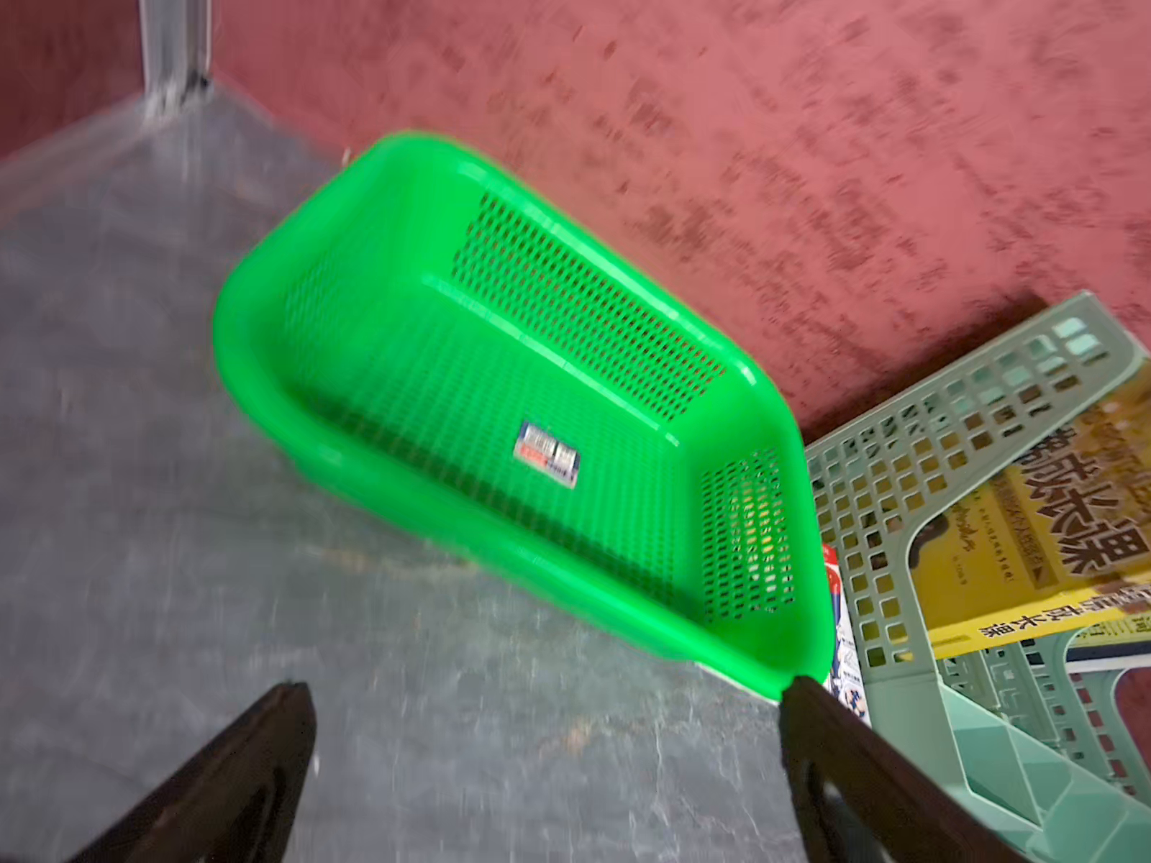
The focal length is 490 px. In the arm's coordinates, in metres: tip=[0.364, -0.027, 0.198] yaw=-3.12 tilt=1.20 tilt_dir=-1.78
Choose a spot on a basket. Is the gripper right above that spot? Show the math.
Basket: at (469, 370)
Going straight down, the gripper lands at: (340, 777)
Error right in the picture: about 0.033 m
Error up in the picture: about 0.252 m
Picture right, in the arm's axes = (cos(yaw), sin(yaw)) = (cos(-3.12), sin(-3.12)) = (-1.000, -0.022)
Picture up, in the arm's axes = (-sin(yaw), cos(yaw)) = (0.022, -1.000)
Move = error right * picture right + error up * picture up = 0.033 * (-1.000, -0.022) + 0.252 * (0.022, -1.000) = (-0.027, -0.253) m
Target = tip + move = (0.364, -0.027) + (-0.027, -0.253) = (0.337, -0.280) m
Distance to move = sqrt((-0.027)^2 + (-0.253)^2) = 0.254 m
Lined up (within 0.02 m)? 0.254 >= 0.02, so no
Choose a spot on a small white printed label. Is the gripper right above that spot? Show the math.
Small white printed label: at (541, 451)
Going straight down, the gripper lands at: (340, 777)
Error right in the picture: about 0.100 m
Error up in the picture: about 0.204 m
Picture right, in the arm's axes = (cos(yaw), sin(yaw)) = (cos(-3.12), sin(-3.12)) = (-1.000, -0.022)
Picture up, in the arm's axes = (-sin(yaw), cos(yaw)) = (0.022, -1.000)
Move = error right * picture right + error up * picture up = 0.100 * (-1.000, -0.022) + 0.204 * (0.022, -1.000) = (-0.096, -0.206) m
Target = tip + move = (0.364, -0.027) + (-0.096, -0.206) = (0.268, -0.233) m
Distance to move = sqrt((-0.096)^2 + (-0.206)^2) = 0.227 m
Lined up (within 0.02 m)? 0.227 >= 0.02, so no
